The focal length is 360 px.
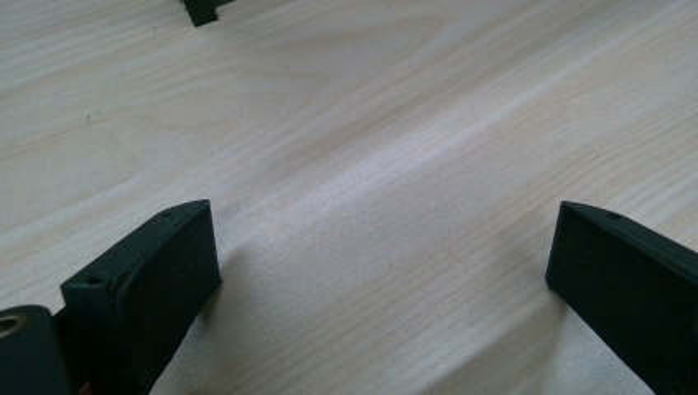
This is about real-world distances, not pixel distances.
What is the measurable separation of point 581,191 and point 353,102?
8.0 cm

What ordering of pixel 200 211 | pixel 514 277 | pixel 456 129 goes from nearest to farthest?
pixel 200 211 < pixel 514 277 < pixel 456 129

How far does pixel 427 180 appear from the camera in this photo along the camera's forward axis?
114mm

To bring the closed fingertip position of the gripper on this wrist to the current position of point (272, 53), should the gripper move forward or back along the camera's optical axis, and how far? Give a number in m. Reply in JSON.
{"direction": "forward", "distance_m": 0.025}

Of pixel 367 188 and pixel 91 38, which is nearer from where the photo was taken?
pixel 367 188

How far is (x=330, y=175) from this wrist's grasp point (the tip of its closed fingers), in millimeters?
22

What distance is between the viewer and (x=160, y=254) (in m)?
0.065

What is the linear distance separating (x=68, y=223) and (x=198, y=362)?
0.061 m

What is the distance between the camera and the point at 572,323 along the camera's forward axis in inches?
3.73

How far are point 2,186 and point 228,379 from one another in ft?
0.318

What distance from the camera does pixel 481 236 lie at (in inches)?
4.16

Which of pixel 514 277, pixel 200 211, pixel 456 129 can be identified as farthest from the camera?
pixel 456 129

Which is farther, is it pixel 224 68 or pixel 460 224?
pixel 224 68

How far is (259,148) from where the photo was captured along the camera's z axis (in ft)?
0.391

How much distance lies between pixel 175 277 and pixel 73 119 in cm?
9.4

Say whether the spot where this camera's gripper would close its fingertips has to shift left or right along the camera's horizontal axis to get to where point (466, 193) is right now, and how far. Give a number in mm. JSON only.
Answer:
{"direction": "right", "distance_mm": 27}

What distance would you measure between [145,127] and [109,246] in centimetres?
4.3

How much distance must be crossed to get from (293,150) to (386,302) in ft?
0.186

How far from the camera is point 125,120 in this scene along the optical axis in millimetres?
124

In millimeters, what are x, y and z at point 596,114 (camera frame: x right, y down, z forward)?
(88, -30, 125)

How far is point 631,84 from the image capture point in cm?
13.2

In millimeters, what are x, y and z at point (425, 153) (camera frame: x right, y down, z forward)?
(25, -14, 118)

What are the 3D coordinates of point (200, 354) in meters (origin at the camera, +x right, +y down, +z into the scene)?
(-0.038, 0.040, 0.091)

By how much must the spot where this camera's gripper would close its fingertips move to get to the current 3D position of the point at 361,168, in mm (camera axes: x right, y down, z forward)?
(-6, -17, 2)

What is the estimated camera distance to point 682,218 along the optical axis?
0.353 ft

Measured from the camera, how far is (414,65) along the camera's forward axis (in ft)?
0.446
